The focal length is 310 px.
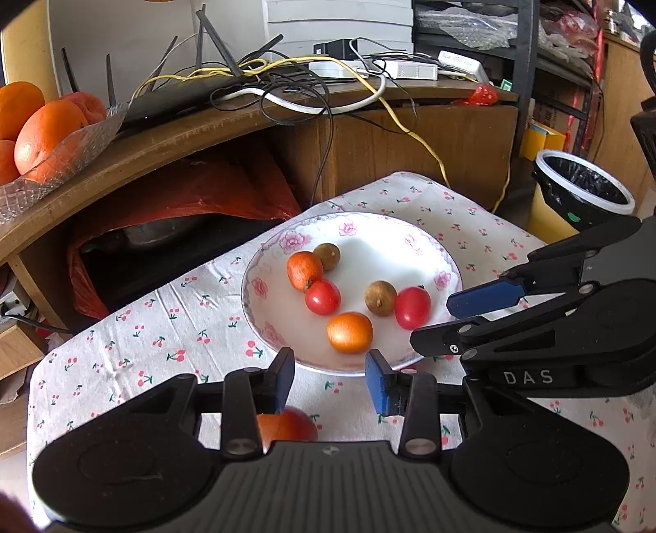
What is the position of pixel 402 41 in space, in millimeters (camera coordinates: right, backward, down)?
(191, -585, -627)

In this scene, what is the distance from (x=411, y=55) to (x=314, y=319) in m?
0.581

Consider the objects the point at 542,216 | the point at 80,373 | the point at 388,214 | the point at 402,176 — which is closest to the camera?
the point at 80,373

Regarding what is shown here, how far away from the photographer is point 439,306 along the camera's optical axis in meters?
0.237

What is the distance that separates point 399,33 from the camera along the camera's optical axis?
1.858ft

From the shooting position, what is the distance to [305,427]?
0.165 m

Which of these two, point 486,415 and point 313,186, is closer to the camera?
point 486,415

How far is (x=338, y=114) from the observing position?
324 mm

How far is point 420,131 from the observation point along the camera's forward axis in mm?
391

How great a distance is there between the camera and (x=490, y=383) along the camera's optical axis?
3.36 inches

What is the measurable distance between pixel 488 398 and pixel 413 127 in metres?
0.398

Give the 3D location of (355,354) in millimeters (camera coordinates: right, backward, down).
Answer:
(20, -219, 51)

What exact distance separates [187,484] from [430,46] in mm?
909

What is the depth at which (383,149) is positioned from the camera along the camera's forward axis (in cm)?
38.8

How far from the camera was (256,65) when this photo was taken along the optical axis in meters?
0.393

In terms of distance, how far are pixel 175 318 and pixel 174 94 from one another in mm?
306

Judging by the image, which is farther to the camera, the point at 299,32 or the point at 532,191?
the point at 532,191

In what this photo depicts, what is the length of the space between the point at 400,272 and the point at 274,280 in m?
0.117

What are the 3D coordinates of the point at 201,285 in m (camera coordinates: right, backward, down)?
(-0.125, -0.283, 0.001)

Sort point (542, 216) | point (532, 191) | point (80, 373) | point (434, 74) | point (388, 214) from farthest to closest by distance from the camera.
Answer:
1. point (532, 191)
2. point (542, 216)
3. point (434, 74)
4. point (388, 214)
5. point (80, 373)

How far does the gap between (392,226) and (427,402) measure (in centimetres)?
24.1

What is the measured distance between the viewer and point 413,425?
0.224ft
